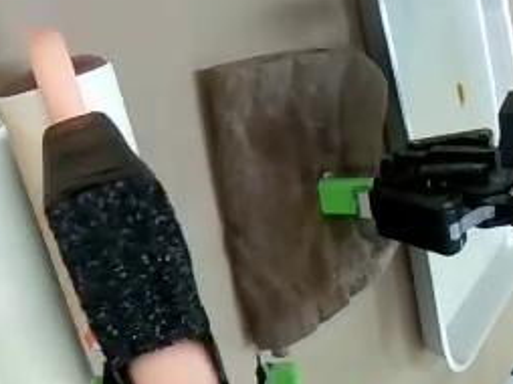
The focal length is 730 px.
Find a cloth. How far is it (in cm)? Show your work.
Position in the image: (293, 118)
Opposite edges: (288, 54), (328, 318)
Span in pixels = √((328 − 288)² + (318 − 54)²) = 267 px
Physical span ≈ 16.0 cm
Depth = focal length × physical span / span in pixels = 730 × 16.0 / 267 = 43.7 cm
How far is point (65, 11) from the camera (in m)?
0.304
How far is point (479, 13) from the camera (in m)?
0.700
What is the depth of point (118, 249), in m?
0.118
